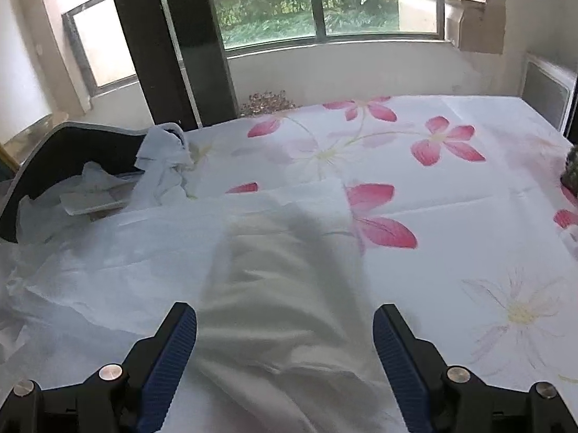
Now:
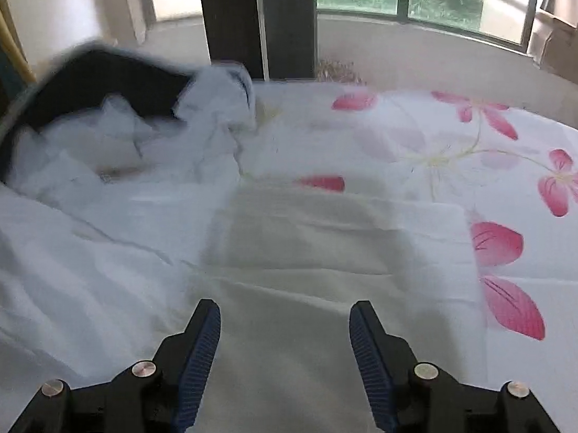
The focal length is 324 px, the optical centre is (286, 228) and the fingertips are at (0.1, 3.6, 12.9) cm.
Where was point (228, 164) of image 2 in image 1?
[178, 191]
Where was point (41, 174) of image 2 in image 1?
[44, 228]
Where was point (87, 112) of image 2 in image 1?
[71, 179]
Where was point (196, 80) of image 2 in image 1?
[146, 138]
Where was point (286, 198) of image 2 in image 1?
[218, 202]
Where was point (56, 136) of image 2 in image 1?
[50, 199]
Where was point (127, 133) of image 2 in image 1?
[103, 186]
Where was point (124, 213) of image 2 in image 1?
[108, 237]
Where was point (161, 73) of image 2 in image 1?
[120, 137]
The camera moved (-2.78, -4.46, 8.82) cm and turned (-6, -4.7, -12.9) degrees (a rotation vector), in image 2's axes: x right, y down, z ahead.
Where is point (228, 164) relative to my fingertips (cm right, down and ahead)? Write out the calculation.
Same point in image 1: (178, 191)
Lens distortion: too large to triangulate
Estimated depth ≈ 21.9 cm
Right of the camera ≈ -4.0 cm
Down from the camera ≈ -4.5 cm
Offset = (right, down, depth) - fingertips = (-4.0, -4.5, 21.9) - (0.1, 3.6, 12.9) = (-4.1, -8.1, 9.0) cm
Would the fingertips close on that exact spot? no
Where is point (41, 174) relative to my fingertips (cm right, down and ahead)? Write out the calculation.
Same point in image 1: (44, 228)
Lens distortion: too large to triangulate
Estimated depth ≈ 21.7 cm
Right of the camera ≈ -21.2 cm
Down from the camera ≈ -4.7 cm
Offset = (right, down, depth) - fingertips = (-21.2, -4.7, 21.7) - (0.1, 3.6, 12.9) = (-21.3, -8.3, 8.8) cm
Would the fingertips close on that exact spot? no
